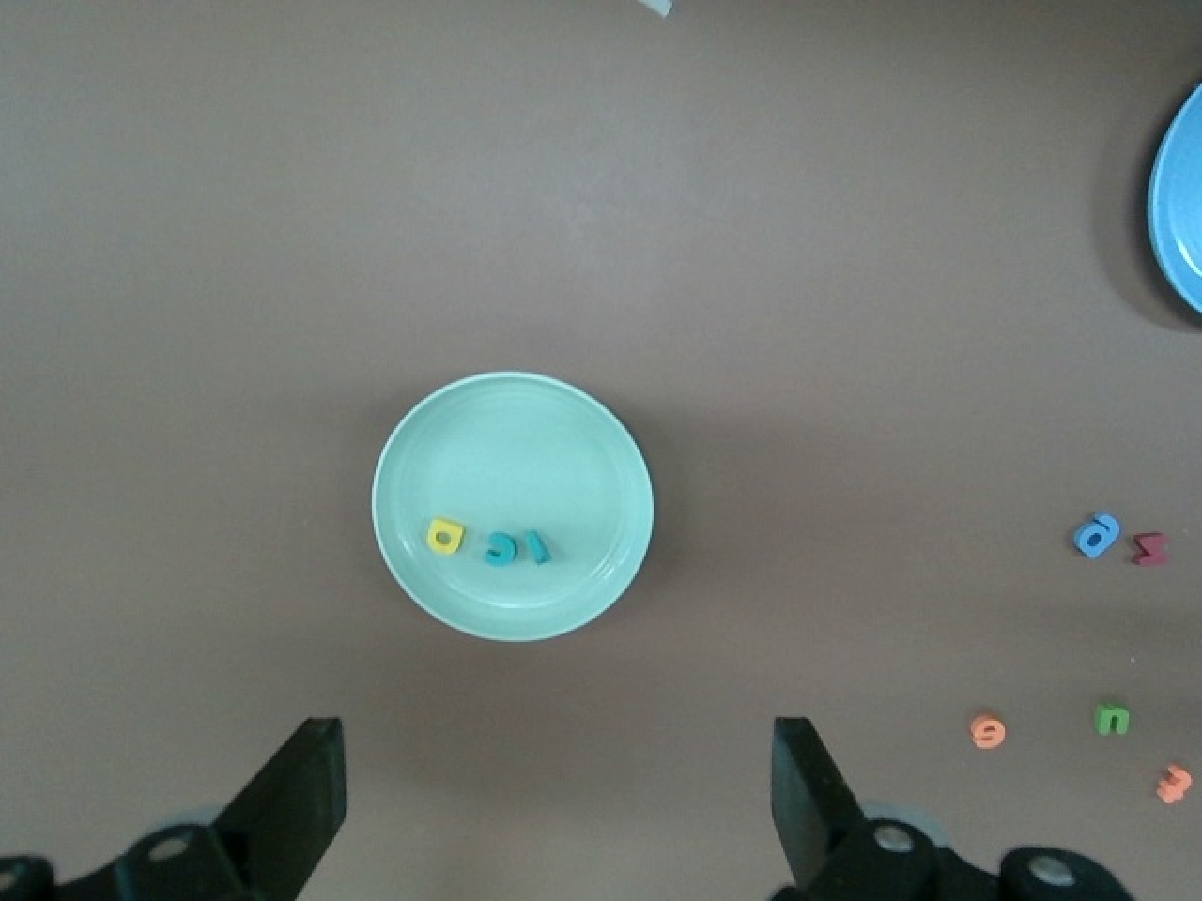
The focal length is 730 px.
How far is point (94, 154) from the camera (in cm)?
47.7
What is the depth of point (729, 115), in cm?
48.0
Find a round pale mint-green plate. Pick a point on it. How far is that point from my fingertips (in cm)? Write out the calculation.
Where the fingertips would meet: at (561, 733), depth ≈ 16.4 cm
Round pale mint-green plate: at (515, 455), depth ≈ 52.6 cm
Forward = object depth - fingertip depth = 52.6 - 16.4 = 36.2 cm
Right of the fingertips ≈ -5.5 cm
Down from the fingertips ≈ -6.5 cm
Distance = √(forward² + right² + down²) = √(36.2² + (-5.5)² + (-6.5)²) = 37.2 cm
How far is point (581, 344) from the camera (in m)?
0.51
